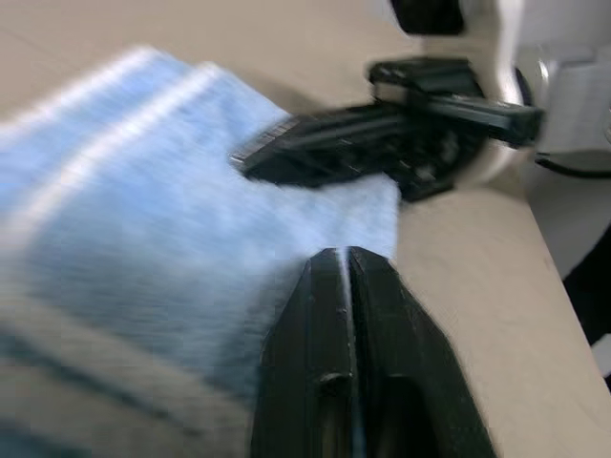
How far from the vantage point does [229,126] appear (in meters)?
0.148

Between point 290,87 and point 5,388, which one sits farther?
point 290,87

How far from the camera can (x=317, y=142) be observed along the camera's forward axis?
133 millimetres

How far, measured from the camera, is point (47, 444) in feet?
0.239

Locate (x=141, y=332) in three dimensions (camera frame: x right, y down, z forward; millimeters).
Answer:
(-35, 22, 80)

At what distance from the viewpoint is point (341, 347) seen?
61 millimetres

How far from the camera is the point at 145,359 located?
78 millimetres

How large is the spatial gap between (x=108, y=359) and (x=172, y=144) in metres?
0.075

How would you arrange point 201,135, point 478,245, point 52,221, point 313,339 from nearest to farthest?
point 313,339 < point 52,221 < point 201,135 < point 478,245

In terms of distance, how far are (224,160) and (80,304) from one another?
70mm

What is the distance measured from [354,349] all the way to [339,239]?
0.217 ft

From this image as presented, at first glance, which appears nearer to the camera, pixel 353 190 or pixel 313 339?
pixel 313 339

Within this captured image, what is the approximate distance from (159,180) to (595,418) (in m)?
0.177

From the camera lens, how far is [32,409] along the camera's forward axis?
7.5cm

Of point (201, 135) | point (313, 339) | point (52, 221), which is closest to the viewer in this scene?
point (313, 339)

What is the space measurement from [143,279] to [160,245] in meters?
0.010

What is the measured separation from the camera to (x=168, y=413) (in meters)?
0.077

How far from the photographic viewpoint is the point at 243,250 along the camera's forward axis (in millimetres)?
105

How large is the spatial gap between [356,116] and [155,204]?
0.081 meters

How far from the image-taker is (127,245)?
9.0 centimetres

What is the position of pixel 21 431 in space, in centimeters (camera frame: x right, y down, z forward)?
(-5.6, 4.0, 7.3)

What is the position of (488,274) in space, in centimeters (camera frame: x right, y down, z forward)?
(8.8, 2.1, 18.0)
